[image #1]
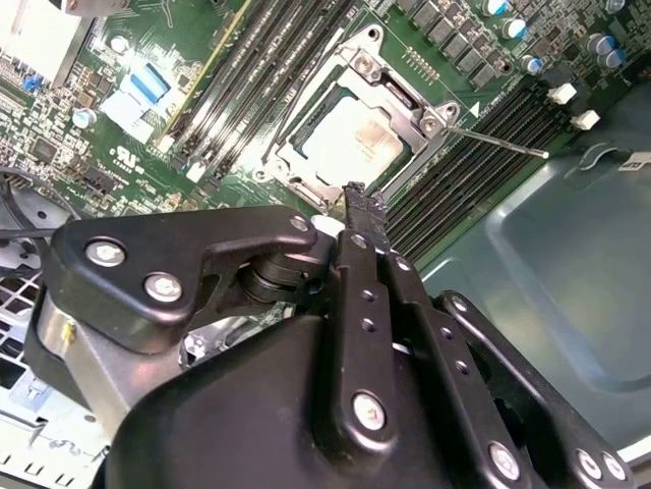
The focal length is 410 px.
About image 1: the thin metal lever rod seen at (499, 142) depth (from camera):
216 millimetres
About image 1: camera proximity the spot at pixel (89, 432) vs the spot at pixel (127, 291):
the spot at pixel (127, 291)
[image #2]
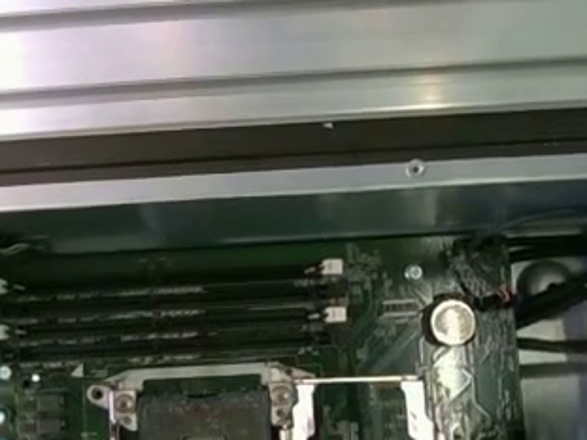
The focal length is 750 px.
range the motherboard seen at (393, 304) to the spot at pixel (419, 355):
26 millimetres
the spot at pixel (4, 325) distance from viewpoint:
307 millimetres
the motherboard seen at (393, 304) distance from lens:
347 millimetres
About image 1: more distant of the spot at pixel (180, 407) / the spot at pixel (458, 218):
the spot at pixel (458, 218)
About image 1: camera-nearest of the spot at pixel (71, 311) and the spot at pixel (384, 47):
the spot at pixel (71, 311)
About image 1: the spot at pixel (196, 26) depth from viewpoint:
192 millimetres
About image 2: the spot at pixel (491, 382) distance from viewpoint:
347 millimetres
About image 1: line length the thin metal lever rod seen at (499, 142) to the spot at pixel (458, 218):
49 millimetres
